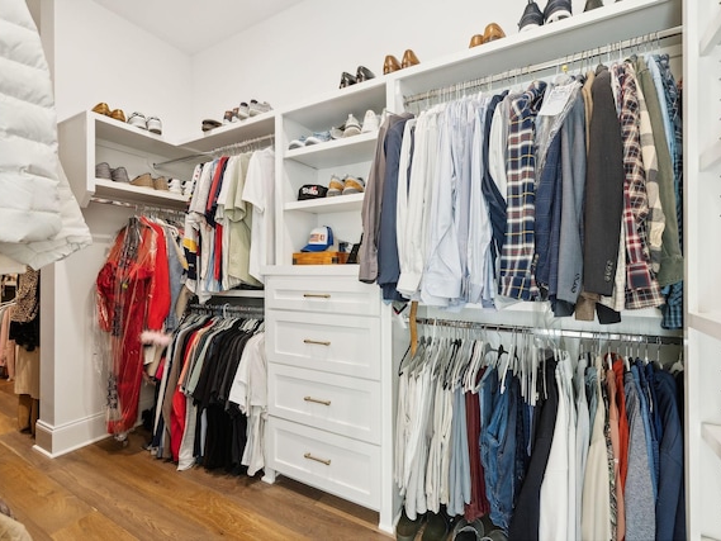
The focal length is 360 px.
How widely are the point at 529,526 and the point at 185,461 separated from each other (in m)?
1.71

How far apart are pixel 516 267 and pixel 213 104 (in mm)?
2619

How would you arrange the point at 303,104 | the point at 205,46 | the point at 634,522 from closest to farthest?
the point at 634,522 < the point at 303,104 < the point at 205,46

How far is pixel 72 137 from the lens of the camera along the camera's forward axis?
6.47 ft

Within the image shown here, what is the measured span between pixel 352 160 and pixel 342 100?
1.06ft

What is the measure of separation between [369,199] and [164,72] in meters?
2.31

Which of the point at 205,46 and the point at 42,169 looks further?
the point at 205,46

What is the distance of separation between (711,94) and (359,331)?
1276 mm

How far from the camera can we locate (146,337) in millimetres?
2099

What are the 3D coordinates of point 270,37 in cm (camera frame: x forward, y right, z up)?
(246, -62, 159)

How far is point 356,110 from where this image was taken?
6.22 ft

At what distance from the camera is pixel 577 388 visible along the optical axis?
1257 mm

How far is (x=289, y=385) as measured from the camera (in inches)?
68.1

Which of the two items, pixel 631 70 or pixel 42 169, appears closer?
pixel 42 169

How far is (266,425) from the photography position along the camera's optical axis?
1.79 meters

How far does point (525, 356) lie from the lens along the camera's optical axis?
144 centimetres

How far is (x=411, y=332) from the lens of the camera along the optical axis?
5.25ft

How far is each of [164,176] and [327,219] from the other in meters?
1.36

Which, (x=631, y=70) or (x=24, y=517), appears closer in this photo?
(x=631, y=70)

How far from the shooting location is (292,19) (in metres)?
2.37

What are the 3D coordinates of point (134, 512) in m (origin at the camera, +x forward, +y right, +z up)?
(1.58, -1.00, -1.07)

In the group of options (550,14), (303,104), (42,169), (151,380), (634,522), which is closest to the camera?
(42,169)

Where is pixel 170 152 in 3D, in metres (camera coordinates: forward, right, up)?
(2.52, -1.34, 0.83)
